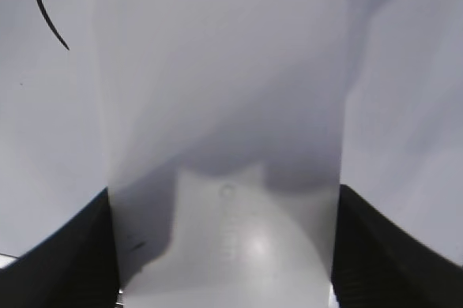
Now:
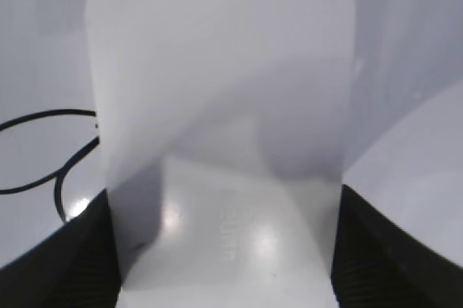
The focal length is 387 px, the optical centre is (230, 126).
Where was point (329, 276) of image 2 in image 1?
moved
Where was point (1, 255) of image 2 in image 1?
[5, 53]
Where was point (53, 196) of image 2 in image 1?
out of view
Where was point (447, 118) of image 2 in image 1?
out of view
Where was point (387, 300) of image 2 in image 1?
on the gripper
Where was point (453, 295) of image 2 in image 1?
on the gripper
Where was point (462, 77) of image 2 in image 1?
out of view
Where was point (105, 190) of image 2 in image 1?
on the gripper
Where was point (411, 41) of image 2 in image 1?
out of view
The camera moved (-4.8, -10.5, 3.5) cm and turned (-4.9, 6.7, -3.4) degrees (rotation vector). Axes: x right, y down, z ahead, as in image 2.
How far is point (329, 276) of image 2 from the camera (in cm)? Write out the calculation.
In image 1: it moved, so can't triangulate
Depth by eye ≈ 11.7 cm
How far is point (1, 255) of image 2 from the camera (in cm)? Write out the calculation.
In image 1: (5, 53)
Lens distortion: small
Corrected for the turn = (5, 53) rotated by (4.9, -6.7, 3.4) degrees = (-60, -6)
Parallax in y = -6 - 255 = -261 px
Pixels from centre = -6 - 126 = -132 px
Depth = (focal length · move down - pixels from centre · move ahead) / parallax = (387 · (-10.5) - (-132) · 3.5) / (-261) = (-4063.5 - (-462)) / (-261) = -3601.5 / (-261) = 13.8 cm
